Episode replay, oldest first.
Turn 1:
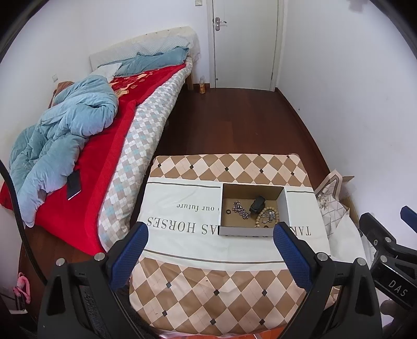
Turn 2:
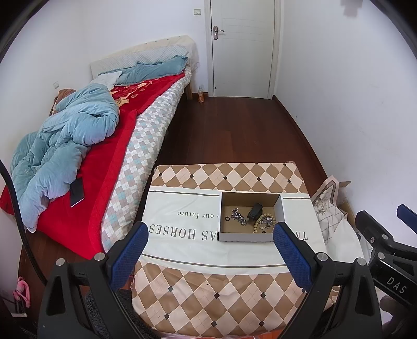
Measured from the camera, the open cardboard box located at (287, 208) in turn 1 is 14.7 in away.
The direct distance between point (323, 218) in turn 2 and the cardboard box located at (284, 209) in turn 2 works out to 19.4 in.
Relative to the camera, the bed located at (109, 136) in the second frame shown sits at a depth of 26.3 in.
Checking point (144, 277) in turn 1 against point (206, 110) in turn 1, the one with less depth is point (144, 277) in turn 1.
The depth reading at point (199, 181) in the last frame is 21.9 in.
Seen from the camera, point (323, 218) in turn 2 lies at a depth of 26.2 in.
